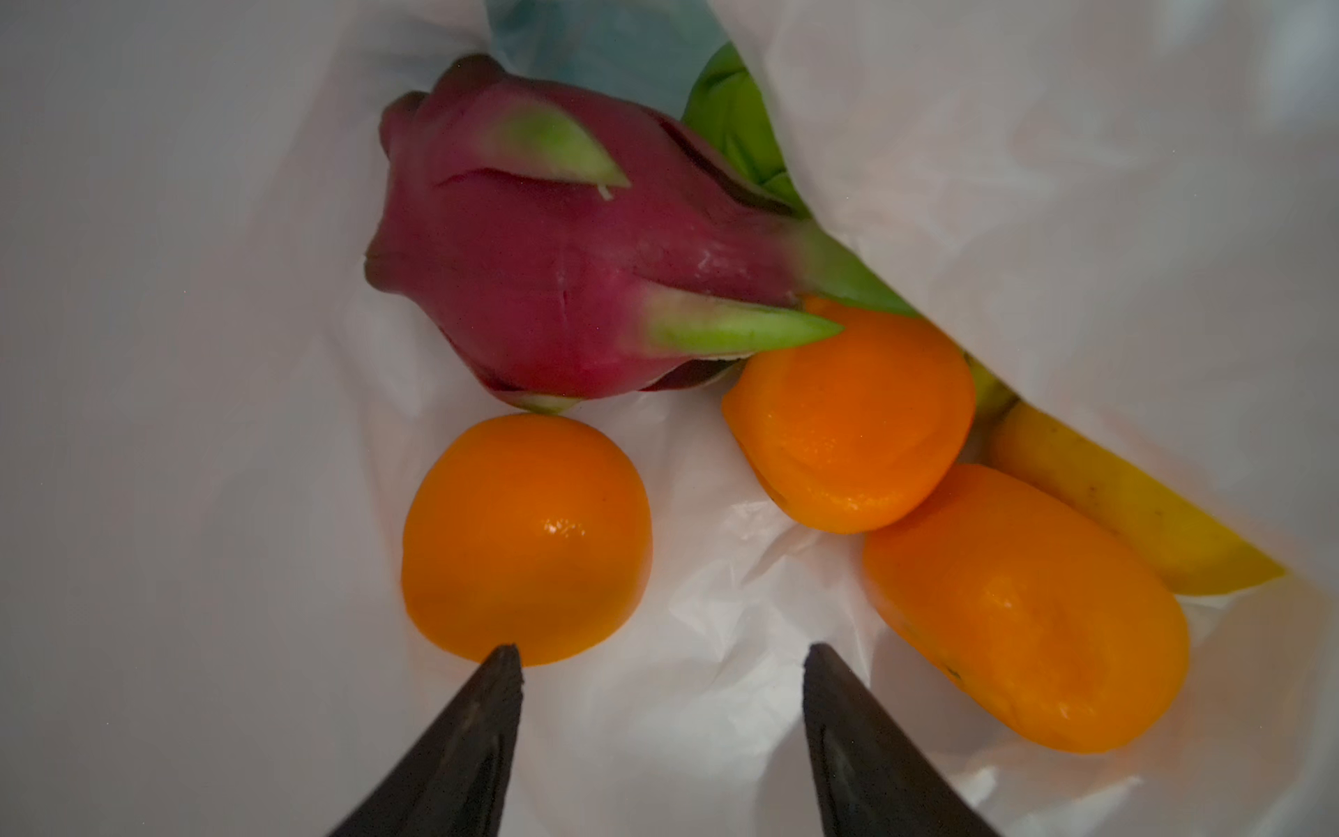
Someone wants to drag the dragon fruit at (565,246) to the yellow fruit at (1116,522). Do they drag it right or left in the picture?
right

If the fingers spread to 5.3 centimeters, is the dragon fruit at (565,246) too wide for them? (yes/no)
yes

Which way, left or right, should the orange at (525,536) be dragged across the image to reach the yellow fruit at (1116,522)?
right

In the frame, which way do you look from the dragon fruit at (565,246) to find the orange at (525,536): down or up?
down

which way does the dragon fruit at (565,246) move in the image to get to the yellow fruit at (1116,522), up or down?
down

